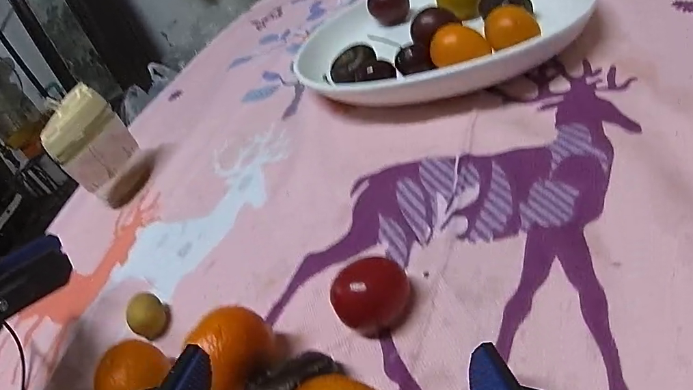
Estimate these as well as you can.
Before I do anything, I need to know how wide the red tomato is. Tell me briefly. Best guess: 3.2 cm.
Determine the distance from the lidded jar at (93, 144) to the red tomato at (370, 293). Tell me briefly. Roughly 33.4 cm in a straight line.
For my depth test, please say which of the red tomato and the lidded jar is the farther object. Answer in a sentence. My answer is the lidded jar.
